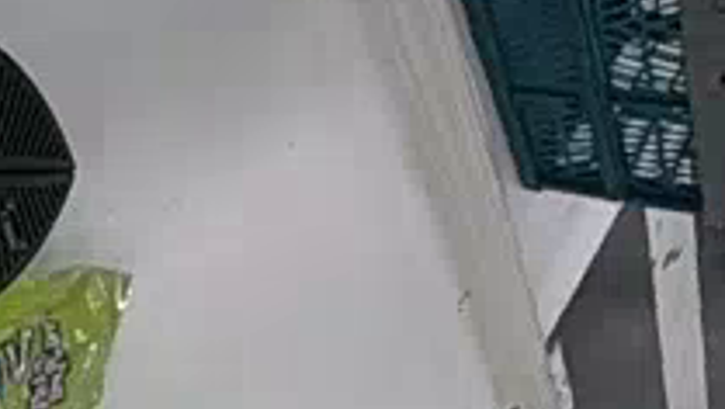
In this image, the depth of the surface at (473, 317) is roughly 537 millimetres.
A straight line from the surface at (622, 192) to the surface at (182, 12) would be 328 millimetres long.
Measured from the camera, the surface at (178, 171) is 306 millimetres away.
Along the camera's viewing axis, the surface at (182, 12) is 291 millimetres out.
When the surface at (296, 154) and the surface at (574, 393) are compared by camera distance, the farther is the surface at (574, 393).
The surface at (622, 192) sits 505 millimetres from the camera.
